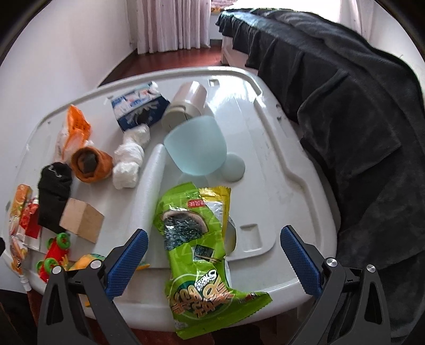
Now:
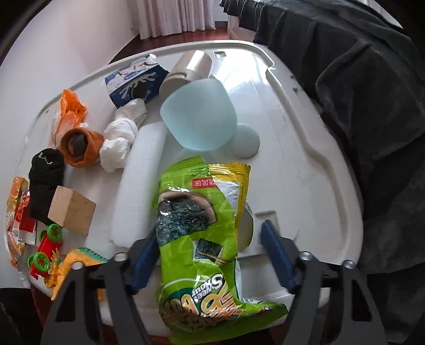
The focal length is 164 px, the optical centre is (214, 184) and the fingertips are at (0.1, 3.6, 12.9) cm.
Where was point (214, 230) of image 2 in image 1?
[206, 237]
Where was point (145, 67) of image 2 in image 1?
[149, 96]
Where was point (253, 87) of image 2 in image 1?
[241, 116]
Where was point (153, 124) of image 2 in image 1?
[156, 148]
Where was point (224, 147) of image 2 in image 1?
[216, 172]
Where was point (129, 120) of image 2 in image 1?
[139, 146]
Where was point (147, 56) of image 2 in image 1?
[150, 83]
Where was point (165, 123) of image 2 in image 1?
[167, 150]
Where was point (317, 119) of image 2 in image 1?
[296, 146]
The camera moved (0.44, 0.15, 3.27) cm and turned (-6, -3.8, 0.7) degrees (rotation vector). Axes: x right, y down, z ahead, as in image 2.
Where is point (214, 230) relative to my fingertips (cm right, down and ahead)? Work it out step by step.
Match in image 1: (206, 237)
Lens distortion: small
Corrected for the turn = (206, 237) rotated by (6, 3.8, -0.7) degrees = (217, 219)
Parallax in y = 219 - 230 = -11 px
Pixels from centre = 219 - 184 = 35 px
Depth = (focal length × move down - pixels from centre × move ahead) / parallax = (164 × 0.15 - 35 × 3.27) / (-11) = (24.6 - 114.45) / (-11) = -89.85 / (-11) = 8.2 cm
Right of the camera = (x - centre x) × depth / focal length = (214 - 214) × 8.2 / 164 = 0.0 cm
Down from the camera = (y - centre y) × depth / focal length = (230 - 184) × 8.2 / 164 = 2.3 cm
Offset = (right, down, depth) - fingertips = (0.0, 2.3, 8.2) - (0.1, 3.6, 12.9) = (-0.1, -1.3, -4.7) cm
Between the fingers? no
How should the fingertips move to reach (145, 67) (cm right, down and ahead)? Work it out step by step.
Match in image 1: (149, 96)
Lens distortion: too large to triangulate
Depth by eye ≈ 14.4 cm
Right of the camera ≈ -8.1 cm
Down from the camera ≈ -13.8 cm
Offset = (right, down, depth) - fingertips = (-8.1, -13.8, 14.4) - (0.1, 3.6, 12.9) = (-8.2, -17.4, 1.5) cm
Between the fingers? no
